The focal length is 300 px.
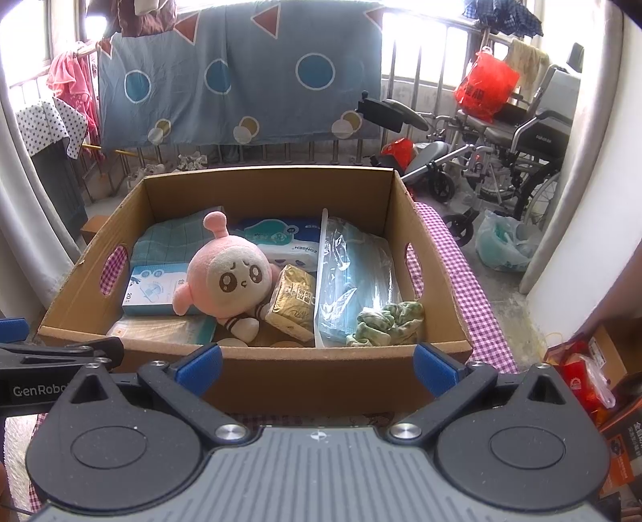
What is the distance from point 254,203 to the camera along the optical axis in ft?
1.352

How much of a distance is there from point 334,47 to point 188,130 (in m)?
0.966

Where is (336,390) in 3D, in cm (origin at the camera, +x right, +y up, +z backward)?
(1.3, -8.7, -21.6)

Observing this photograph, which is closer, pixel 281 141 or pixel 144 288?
pixel 144 288

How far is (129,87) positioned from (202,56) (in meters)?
0.516

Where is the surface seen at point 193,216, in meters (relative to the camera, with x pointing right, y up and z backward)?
(-0.183, 0.085, -0.405)

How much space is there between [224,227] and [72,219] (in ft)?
4.703

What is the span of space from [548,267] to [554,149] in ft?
1.537

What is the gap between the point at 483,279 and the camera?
1063 mm

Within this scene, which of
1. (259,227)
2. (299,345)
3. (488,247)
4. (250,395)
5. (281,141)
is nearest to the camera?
(250,395)

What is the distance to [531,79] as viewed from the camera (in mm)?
1212

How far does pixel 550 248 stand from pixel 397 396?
3.225 feet

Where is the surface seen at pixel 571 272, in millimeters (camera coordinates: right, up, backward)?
(825, 7, -724)

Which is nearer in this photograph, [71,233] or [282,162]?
[71,233]

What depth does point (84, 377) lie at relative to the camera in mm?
63

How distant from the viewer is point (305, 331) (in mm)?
305

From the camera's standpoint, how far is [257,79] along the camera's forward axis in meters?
1.363

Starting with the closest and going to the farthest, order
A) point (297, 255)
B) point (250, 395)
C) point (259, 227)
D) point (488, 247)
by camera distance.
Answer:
point (250, 395)
point (297, 255)
point (259, 227)
point (488, 247)

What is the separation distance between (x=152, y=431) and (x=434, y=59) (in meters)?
1.886

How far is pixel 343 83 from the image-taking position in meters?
1.390

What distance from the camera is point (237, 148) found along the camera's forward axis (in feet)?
5.540

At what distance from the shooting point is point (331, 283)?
33.3 cm

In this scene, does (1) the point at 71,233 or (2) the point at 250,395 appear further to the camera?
(1) the point at 71,233
